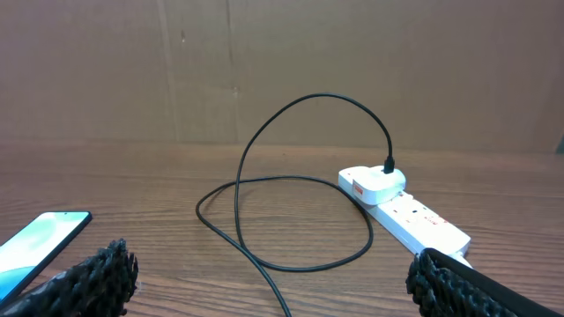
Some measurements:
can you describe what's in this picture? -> a long white object with a white block on one end sits on a brown wooden surface, and a black cable runs from the block. a flat, light-coloured thing with dark edges lies on the left, and two dark gripper fingers poke in at the bottom corners. a plain brown board stands behind it all.
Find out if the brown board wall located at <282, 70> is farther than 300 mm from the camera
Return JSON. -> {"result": true}
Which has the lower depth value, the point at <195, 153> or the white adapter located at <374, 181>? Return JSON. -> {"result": "white adapter located at <374, 181>"}
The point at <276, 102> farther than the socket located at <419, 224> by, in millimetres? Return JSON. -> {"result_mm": 260}
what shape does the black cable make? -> it curves around in big, loose loops.
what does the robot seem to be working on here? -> it looks like it's plugging in or unplugging the white block with the black cable.
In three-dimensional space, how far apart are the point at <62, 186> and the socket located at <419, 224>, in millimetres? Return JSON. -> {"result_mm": 577}
